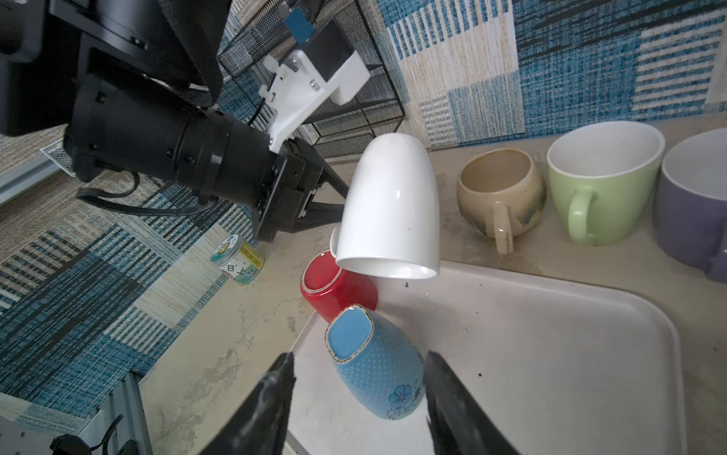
Now determine: the spot at pixel (232, 282) or the spot at pixel (356, 381), which is farther from the camera?
1. the spot at pixel (232, 282)
2. the spot at pixel (356, 381)
Answer:
1.
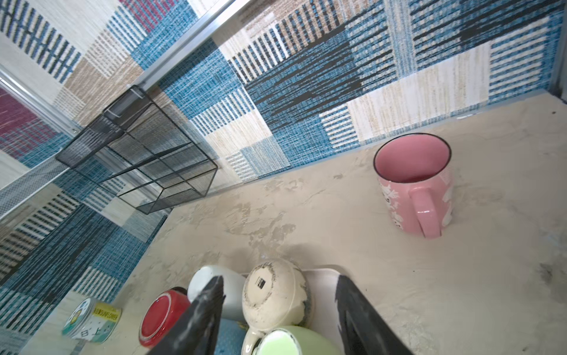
Now determine: the spot at pixel (204, 227) or the spot at pixel (328, 108), which is farther from the camera?
1. the spot at pixel (328, 108)
2. the spot at pixel (204, 227)
Answer:
2.
